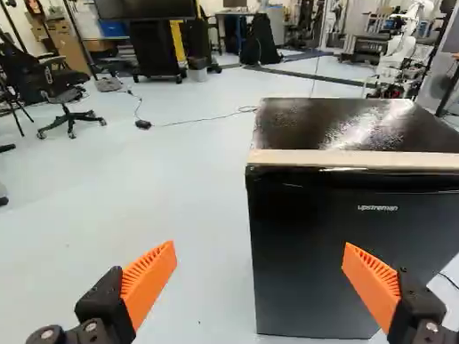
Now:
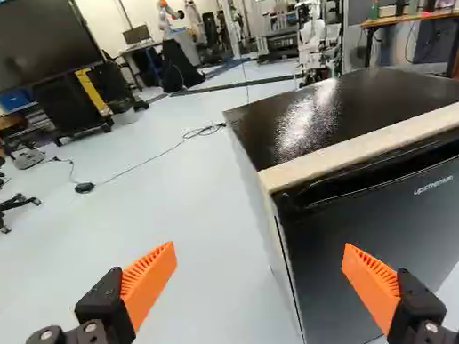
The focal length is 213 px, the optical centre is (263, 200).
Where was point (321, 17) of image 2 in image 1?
[414, 34]
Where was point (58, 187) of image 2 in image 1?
[123, 116]
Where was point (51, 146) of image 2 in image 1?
[129, 79]
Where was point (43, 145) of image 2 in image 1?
[123, 76]
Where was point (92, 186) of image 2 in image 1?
[149, 125]
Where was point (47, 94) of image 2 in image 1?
[140, 33]
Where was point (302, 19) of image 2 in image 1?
[392, 31]
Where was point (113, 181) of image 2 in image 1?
[167, 127]
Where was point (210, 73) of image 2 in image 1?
[288, 56]
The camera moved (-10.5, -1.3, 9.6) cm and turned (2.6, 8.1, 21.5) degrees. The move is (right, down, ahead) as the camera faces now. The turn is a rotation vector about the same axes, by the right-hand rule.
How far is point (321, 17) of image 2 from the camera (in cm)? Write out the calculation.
Match in image 1: (414, 34)
Lens distortion: too large to triangulate
Depth by eye ≈ 228.3 cm
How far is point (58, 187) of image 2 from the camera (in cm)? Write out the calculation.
Match in image 1: (123, 116)
Lens distortion: too large to triangulate
Depth by eye ≈ 227.7 cm
